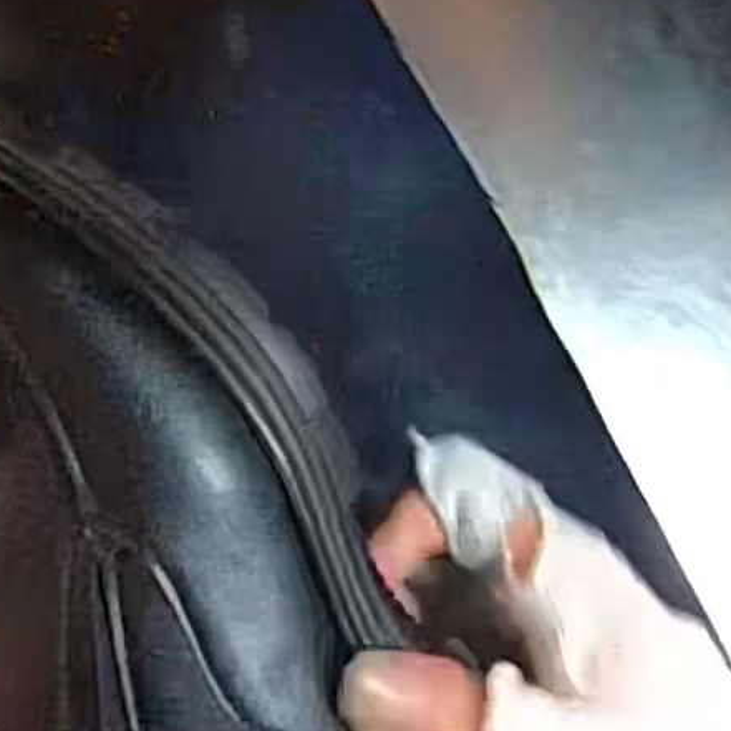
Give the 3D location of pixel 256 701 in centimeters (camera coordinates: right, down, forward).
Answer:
(-2.6, 7.7, 24.8)

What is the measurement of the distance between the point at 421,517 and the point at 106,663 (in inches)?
3.82

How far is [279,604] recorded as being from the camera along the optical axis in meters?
0.25

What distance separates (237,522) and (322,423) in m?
0.03

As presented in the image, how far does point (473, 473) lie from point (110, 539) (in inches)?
4.17

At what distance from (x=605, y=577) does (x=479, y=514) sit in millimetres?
37

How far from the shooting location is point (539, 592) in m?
0.29

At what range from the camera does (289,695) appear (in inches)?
9.89

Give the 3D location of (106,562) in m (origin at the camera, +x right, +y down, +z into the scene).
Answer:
(-0.058, 0.044, 0.237)

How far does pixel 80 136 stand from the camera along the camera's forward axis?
1.168 ft

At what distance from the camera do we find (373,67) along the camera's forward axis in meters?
0.44

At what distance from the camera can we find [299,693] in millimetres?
253

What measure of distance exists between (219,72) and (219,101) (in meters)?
0.01

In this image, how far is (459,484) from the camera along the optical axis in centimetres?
29.5

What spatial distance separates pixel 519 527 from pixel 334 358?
112mm

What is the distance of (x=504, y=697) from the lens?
256 millimetres

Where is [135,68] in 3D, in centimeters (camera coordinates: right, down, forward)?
(-8.6, -11.1, 37.7)

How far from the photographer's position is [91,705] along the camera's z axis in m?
0.23
